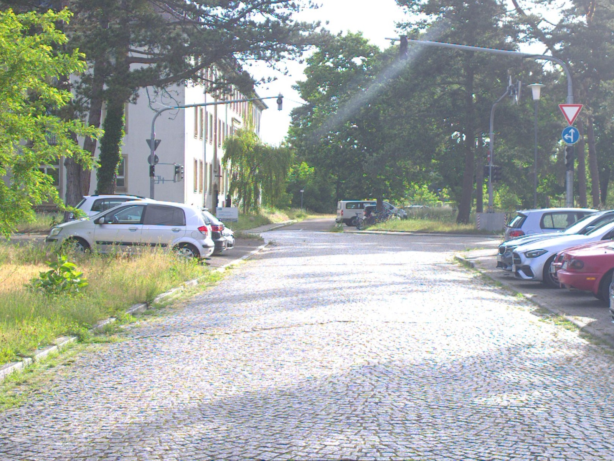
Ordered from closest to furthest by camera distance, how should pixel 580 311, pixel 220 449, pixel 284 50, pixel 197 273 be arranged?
1. pixel 220 449
2. pixel 580 311
3. pixel 197 273
4. pixel 284 50

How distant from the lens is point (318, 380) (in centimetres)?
1139

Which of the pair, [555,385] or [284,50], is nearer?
[555,385]

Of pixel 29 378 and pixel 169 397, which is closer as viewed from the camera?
pixel 169 397

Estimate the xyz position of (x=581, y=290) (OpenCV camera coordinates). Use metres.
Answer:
(4.29, 0.92, 20.50)

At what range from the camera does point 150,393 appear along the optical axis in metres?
10.7

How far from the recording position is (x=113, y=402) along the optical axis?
10.4 metres

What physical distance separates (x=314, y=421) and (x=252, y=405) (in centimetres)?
80

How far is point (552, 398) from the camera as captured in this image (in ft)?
34.7

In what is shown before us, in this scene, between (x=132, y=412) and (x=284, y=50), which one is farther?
(x=284, y=50)

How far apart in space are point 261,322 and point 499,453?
897 cm

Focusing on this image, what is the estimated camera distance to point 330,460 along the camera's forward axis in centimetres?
778

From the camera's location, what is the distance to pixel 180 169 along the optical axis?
7885 cm

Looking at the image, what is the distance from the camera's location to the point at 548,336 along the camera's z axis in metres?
15.8

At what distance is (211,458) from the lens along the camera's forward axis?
7952 millimetres

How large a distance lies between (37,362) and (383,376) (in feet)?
10.9

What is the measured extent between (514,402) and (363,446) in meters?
2.30

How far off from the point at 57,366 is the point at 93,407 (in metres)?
2.73

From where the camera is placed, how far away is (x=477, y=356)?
13441 mm

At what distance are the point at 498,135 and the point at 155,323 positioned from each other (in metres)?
56.3

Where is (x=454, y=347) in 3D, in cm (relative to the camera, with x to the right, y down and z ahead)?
(160, 126, 1426)

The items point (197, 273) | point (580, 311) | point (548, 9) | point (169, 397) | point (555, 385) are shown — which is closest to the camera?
point (169, 397)

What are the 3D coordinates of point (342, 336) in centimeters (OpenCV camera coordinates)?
(40, 119, 1485)
